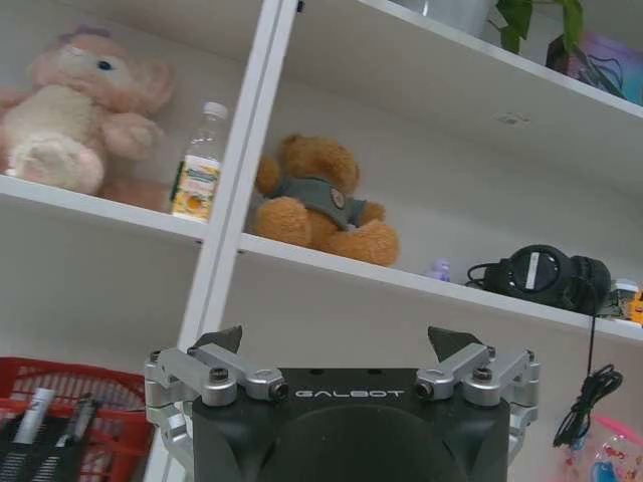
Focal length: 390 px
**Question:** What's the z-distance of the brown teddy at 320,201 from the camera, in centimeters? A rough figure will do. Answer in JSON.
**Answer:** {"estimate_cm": 58}

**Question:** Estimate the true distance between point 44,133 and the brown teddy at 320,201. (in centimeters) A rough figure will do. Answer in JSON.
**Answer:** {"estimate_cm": 34}

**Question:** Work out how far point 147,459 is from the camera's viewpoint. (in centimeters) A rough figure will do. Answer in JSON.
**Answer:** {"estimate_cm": 47}

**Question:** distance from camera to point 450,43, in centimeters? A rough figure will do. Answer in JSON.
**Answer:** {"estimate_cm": 54}

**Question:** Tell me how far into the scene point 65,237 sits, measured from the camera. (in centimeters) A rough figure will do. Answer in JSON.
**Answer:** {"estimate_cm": 60}

